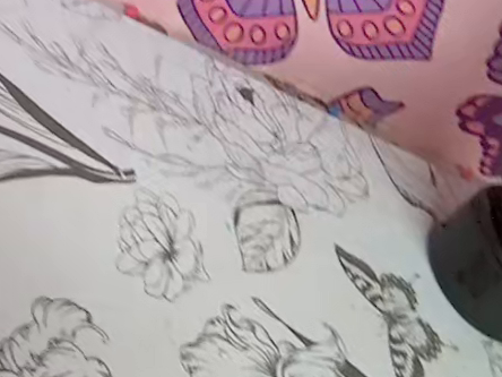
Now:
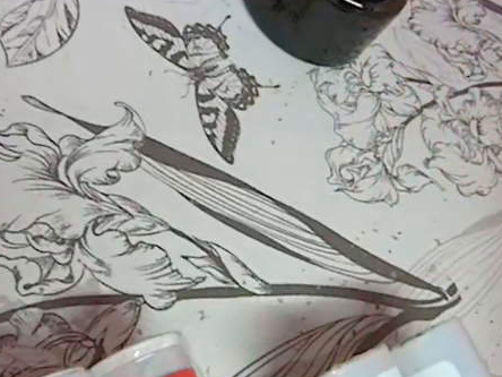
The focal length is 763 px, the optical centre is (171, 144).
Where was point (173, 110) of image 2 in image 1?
[369, 344]
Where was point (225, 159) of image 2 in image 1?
out of view
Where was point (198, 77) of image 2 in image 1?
[391, 321]
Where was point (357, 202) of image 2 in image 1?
out of view
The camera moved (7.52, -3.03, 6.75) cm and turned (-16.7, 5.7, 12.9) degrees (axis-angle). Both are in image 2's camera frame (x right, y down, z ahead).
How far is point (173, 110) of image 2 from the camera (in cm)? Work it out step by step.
Match in image 1: (369, 344)
Lens distortion: small, but non-square pixels can throw off triangulation
Estimated depth ≈ 38.9 cm
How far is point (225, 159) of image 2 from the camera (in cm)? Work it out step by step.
Match in image 1: out of view, so can't triangulate
Estimated depth ≈ 38.8 cm
